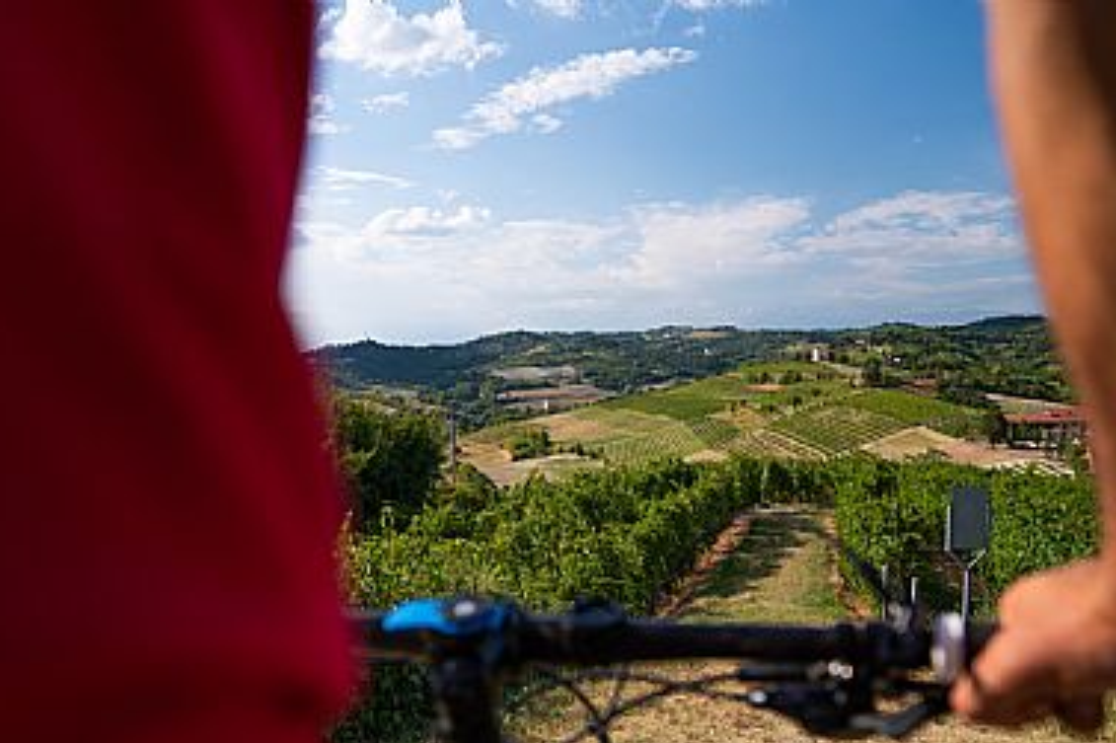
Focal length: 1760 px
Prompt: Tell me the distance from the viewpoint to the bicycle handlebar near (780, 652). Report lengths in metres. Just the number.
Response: 1.25

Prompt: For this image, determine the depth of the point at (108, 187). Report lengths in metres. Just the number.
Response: 1.20

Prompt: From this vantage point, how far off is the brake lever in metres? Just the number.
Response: 1.24

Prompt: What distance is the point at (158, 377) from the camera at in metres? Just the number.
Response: 1.20

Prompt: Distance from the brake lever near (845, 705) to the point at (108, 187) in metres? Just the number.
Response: 0.63

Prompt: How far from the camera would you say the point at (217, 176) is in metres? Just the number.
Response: 1.20

